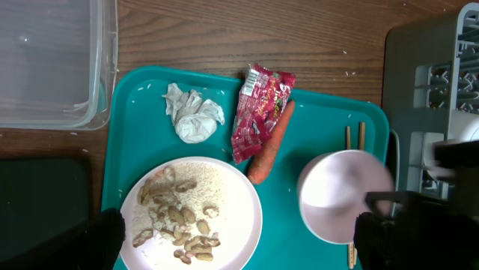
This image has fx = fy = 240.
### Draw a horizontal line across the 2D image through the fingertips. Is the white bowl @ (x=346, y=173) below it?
no

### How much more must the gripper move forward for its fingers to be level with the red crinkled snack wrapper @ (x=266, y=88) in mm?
241

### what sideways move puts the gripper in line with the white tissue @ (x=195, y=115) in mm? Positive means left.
+54

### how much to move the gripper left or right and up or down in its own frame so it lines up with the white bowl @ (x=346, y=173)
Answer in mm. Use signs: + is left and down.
(-153, +128)

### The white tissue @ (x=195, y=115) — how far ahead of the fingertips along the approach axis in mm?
207

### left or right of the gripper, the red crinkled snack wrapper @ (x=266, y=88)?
right

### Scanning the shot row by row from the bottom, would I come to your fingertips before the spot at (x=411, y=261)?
no

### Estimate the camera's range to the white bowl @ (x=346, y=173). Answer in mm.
344

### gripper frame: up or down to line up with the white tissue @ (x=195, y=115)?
down

